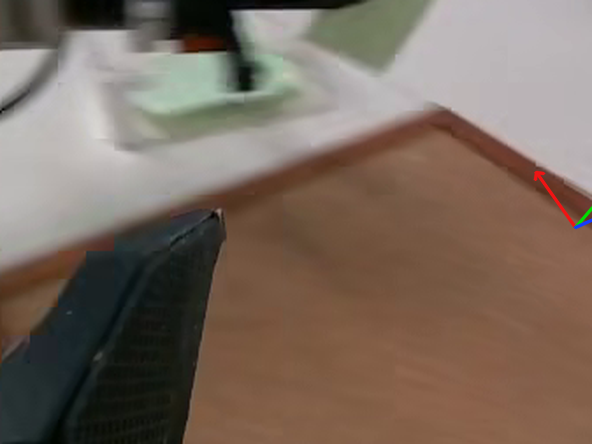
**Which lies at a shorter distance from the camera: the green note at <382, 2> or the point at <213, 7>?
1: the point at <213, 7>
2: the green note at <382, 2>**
1

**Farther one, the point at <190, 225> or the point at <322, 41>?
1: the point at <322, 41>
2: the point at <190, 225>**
1

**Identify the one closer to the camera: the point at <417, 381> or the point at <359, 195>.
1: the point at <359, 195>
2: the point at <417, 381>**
2

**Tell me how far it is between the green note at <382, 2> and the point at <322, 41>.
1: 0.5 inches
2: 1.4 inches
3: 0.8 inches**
2

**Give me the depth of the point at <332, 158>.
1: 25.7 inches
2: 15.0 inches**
2

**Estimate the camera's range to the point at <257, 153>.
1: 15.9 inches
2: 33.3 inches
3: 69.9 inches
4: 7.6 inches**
1

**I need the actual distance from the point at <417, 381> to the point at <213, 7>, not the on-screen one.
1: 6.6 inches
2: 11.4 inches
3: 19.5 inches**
1

